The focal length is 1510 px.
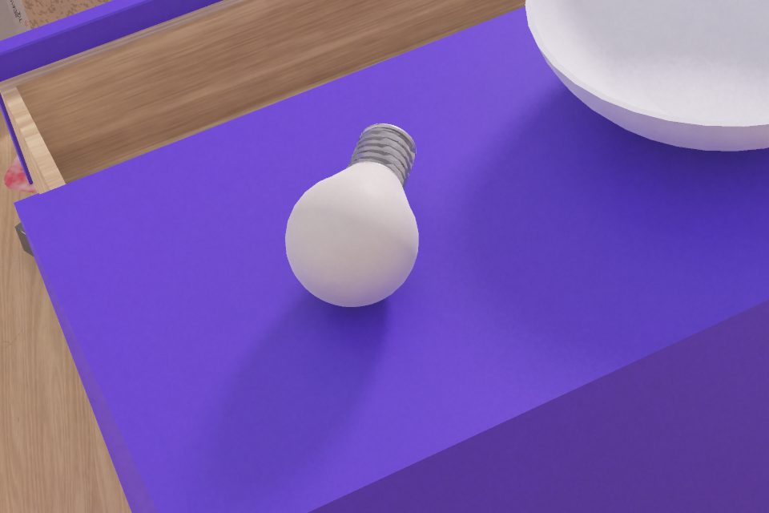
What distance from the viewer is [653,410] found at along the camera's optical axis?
614mm

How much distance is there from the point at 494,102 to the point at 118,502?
1.365 feet

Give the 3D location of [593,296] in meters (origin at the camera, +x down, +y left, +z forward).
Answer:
(0.016, -0.084, 0.611)

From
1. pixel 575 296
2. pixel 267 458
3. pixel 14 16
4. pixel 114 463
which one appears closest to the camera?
pixel 267 458

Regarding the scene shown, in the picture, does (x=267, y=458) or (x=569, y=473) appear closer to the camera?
(x=267, y=458)

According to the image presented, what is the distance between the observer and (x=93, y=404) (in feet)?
2.453

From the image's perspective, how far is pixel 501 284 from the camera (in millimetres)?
620

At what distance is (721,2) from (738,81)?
55mm

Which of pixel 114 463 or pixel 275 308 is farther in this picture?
pixel 114 463

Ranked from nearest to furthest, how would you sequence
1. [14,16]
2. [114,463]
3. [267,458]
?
[267,458], [114,463], [14,16]

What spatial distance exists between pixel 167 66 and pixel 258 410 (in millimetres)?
302

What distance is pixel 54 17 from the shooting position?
1115mm

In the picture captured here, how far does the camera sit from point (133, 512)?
83.0 cm

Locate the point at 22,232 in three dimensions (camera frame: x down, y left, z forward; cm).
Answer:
(-1.7, 26.7, 111.6)

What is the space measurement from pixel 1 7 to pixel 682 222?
71.6 cm

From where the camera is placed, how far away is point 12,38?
79.6 centimetres

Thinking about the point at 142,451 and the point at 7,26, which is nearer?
the point at 142,451

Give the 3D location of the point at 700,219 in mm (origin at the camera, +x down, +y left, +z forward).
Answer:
(-16, -133, 635)

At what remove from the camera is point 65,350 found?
106.4cm

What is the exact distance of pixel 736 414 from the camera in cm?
64.6

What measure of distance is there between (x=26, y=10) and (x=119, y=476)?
0.459 metres

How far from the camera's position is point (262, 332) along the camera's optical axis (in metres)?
0.615
